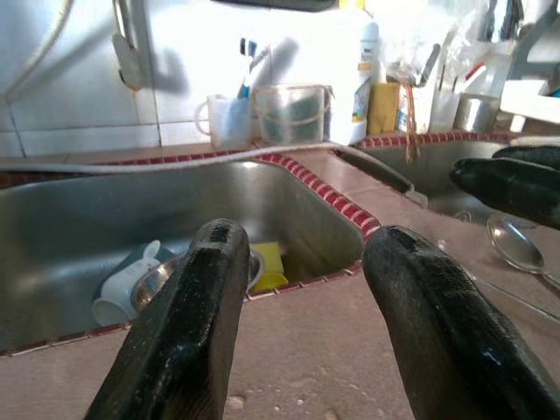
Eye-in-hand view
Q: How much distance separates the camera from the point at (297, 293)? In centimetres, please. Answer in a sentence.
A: Looking through the camera, the point at (297, 293) is about 24.6 cm away.
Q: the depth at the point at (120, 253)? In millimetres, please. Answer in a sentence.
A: The point at (120, 253) is at a depth of 516 mm.
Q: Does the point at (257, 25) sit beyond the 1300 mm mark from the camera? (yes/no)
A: no
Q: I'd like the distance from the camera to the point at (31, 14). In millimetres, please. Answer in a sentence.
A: The point at (31, 14) sits 446 mm from the camera.
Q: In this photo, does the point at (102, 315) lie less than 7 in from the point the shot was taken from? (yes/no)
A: no
